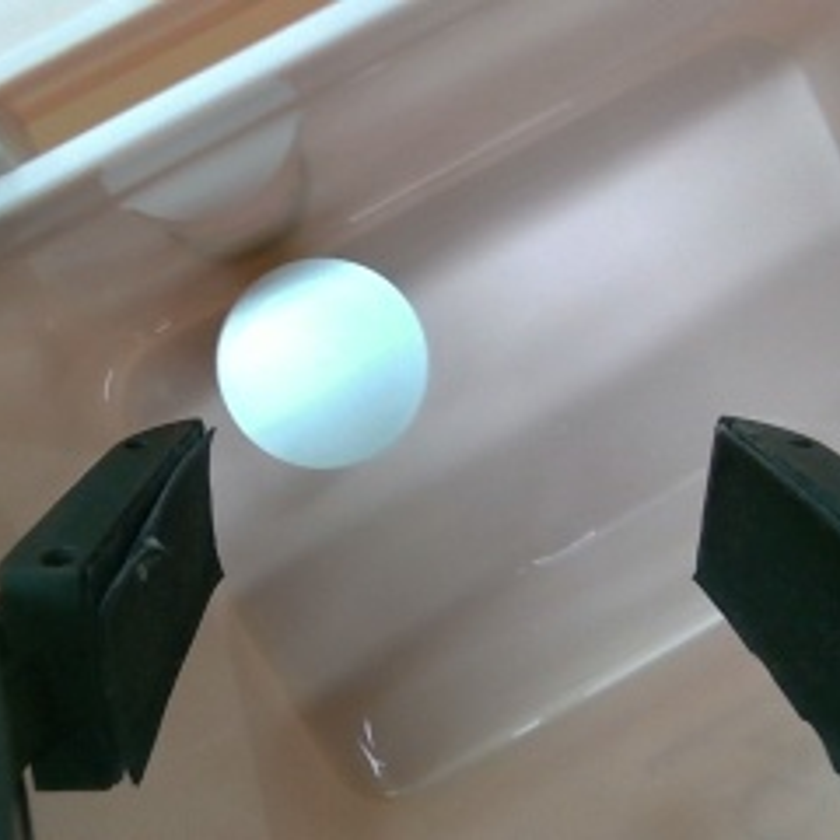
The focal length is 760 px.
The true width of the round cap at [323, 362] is 4.0 centimeters.
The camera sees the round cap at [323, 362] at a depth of 14.2 centimeters.
